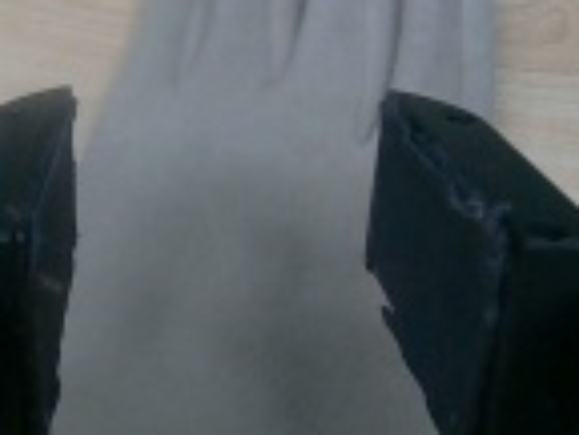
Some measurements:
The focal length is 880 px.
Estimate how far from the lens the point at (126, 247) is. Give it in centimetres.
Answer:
16.5
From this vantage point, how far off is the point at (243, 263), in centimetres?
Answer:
16.4
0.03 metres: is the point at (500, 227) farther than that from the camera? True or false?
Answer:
True.
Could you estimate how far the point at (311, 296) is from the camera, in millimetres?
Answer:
164
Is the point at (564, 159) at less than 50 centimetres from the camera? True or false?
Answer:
True.
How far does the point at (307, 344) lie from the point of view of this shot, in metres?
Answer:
0.161
